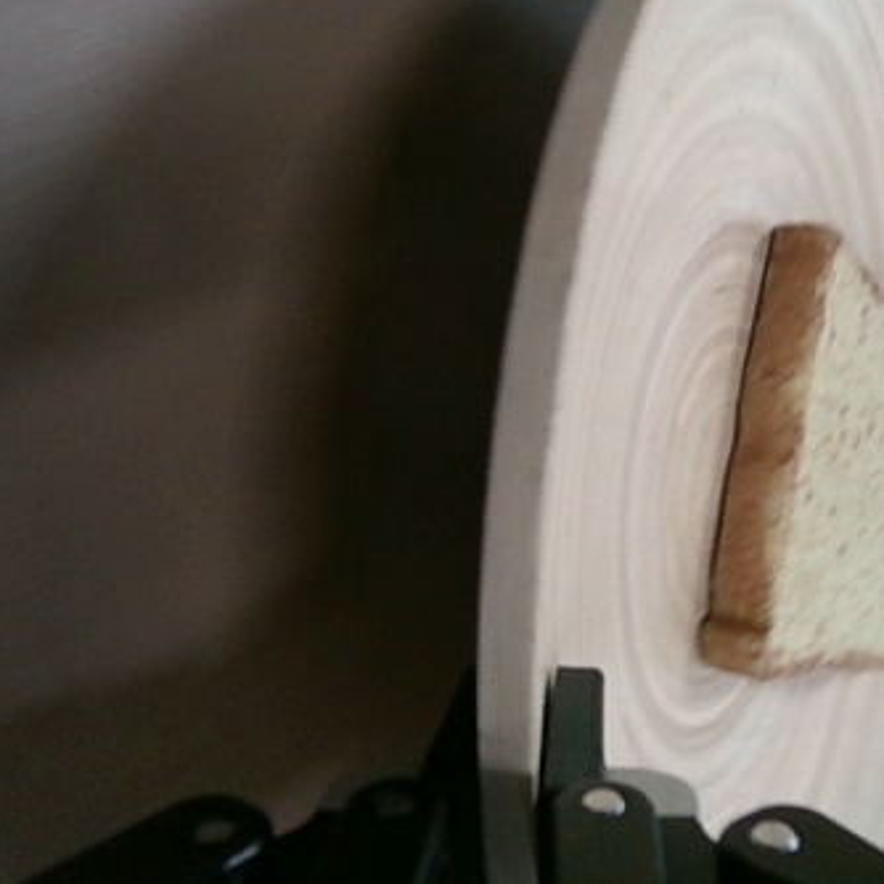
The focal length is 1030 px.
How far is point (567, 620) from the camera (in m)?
0.185
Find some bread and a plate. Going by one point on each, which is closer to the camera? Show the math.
Bread: pixel (848, 477), depth ≈ 26.0 cm
Plate: pixel (636, 263), depth ≈ 19.7 cm
Depths: 19.7 < 26.0
Closer to the camera: plate
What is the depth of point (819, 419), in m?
0.244
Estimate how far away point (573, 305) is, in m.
0.130
